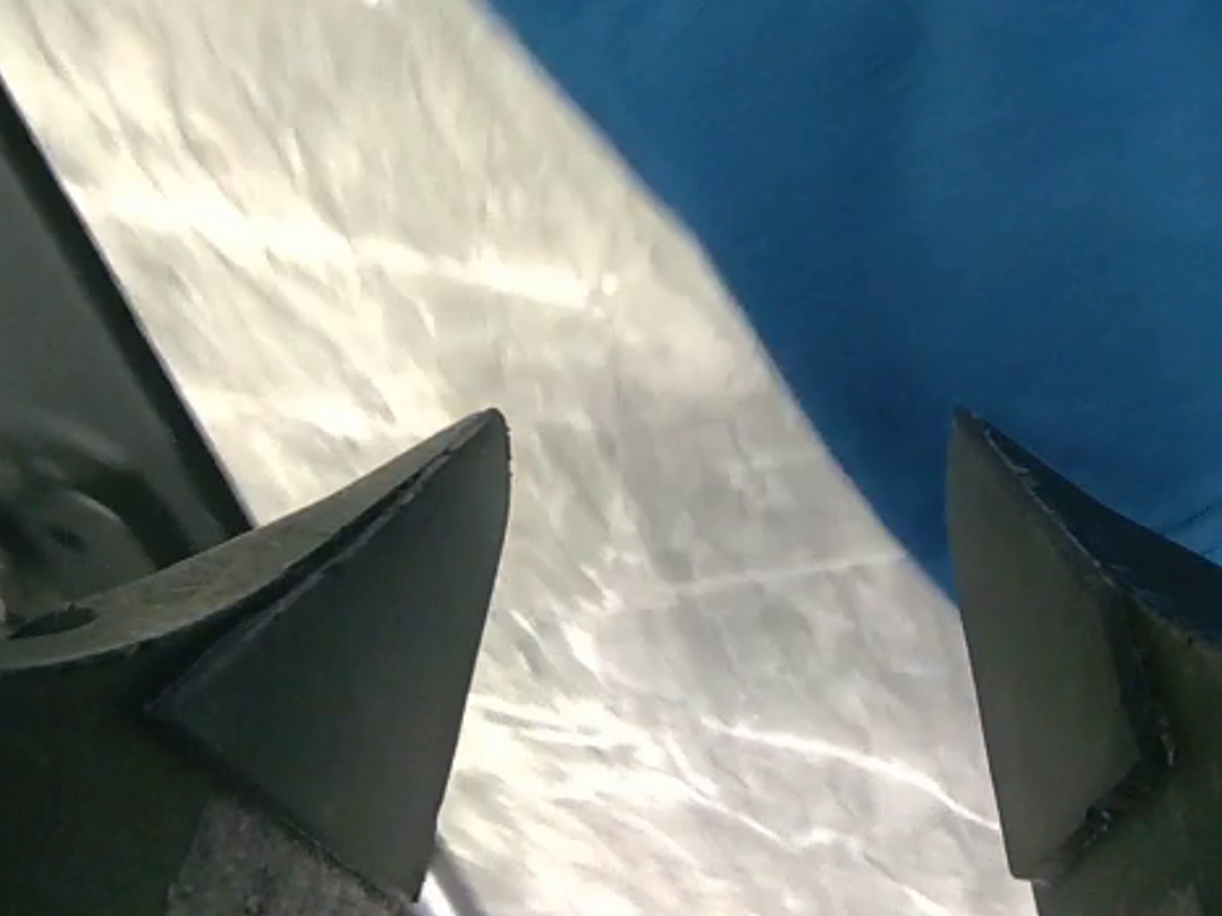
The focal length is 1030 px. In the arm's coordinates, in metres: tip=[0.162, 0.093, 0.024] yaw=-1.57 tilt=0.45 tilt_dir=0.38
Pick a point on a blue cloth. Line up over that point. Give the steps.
Blue cloth: at (1084, 53)
Going straight down, the gripper lands at: (745, 382)
Offset right in the picture ≈ 0.044 m
Offset up in the picture ≈ 0.055 m
Picture right, in the arm's axes = (cos(yaw), sin(yaw)) = (cos(-1.57), sin(-1.57)) = (0.001, -1.000)
Picture up, in the arm's axes = (-sin(yaw), cos(yaw)) = (1.000, 0.001)
Move = offset right × picture right + offset up × picture up = 0.044 × (0.001, -1.000) + 0.055 × (1.000, 0.001) = (0.055, -0.044) m
Goal = tip + move = (0.162, 0.093) + (0.055, -0.044) = (0.217, 0.049) m
Length of the move = √(0.055² + (-0.044)²) = 0.070 m
Already lined up (within 0.02 m)? 0.070 ≥ 0.02, so no
